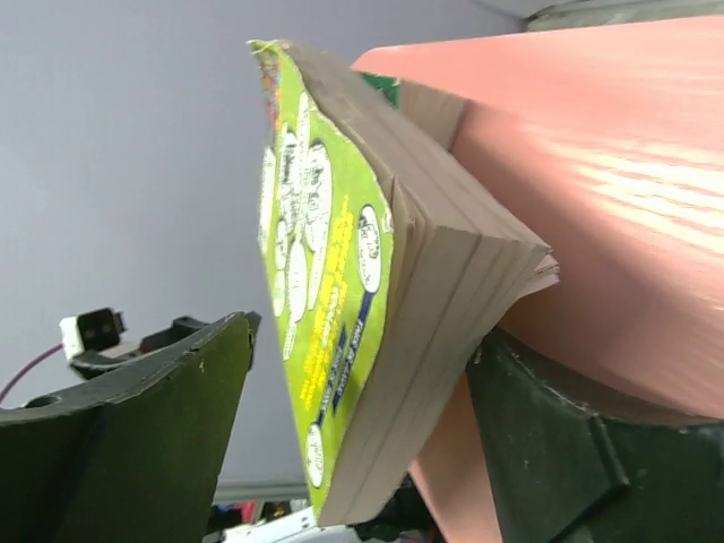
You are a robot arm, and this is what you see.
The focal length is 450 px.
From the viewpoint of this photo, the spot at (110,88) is 0.598 metres away.
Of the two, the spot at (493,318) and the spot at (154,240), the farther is the spot at (154,240).
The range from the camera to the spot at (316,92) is 0.158 metres.
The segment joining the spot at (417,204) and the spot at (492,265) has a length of 0.023 metres.
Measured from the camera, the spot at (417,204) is 0.099 metres away.
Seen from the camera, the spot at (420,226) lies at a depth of 0.095 metres.
